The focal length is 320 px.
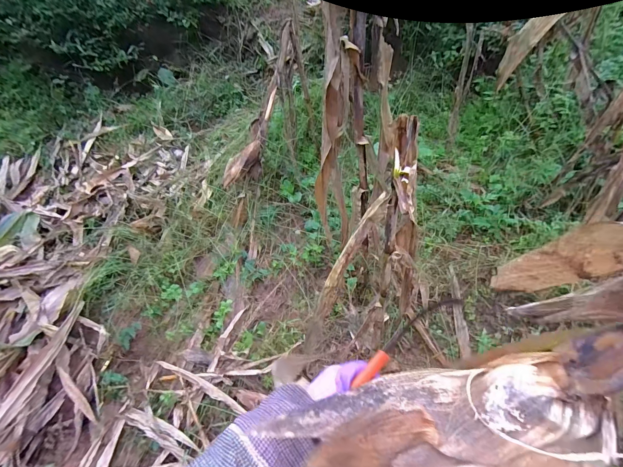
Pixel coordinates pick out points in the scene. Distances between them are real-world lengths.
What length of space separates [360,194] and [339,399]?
883 millimetres

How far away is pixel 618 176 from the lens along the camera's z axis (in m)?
0.75

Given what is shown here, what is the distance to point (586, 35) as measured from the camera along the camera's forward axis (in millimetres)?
1464

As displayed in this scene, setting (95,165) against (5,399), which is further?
(95,165)

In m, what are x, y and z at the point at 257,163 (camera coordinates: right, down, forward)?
(-0.263, -0.337, 1.537)

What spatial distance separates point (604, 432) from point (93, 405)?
5.234 feet

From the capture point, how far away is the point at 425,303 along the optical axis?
1314 mm

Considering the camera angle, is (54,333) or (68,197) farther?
(68,197)

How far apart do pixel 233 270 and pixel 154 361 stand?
19.34 inches

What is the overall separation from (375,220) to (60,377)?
1.49 metres

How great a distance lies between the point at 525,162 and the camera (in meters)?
1.65

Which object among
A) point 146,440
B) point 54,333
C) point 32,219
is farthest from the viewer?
point 32,219

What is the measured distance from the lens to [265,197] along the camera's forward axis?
171.4 centimetres

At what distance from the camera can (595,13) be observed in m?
1.46

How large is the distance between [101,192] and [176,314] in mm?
956

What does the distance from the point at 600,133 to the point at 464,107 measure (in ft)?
2.54

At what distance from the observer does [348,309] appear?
1358mm

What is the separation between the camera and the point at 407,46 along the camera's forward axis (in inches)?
85.11

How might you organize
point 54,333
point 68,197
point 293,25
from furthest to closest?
1. point 68,197
2. point 293,25
3. point 54,333

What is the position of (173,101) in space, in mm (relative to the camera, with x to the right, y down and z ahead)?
(-1021, -975, 2347)

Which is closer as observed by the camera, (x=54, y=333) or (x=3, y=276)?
(x=54, y=333)

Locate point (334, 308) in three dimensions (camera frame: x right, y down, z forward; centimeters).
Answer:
(9.4, 30.9, 131.6)

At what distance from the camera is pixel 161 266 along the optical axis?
1511mm
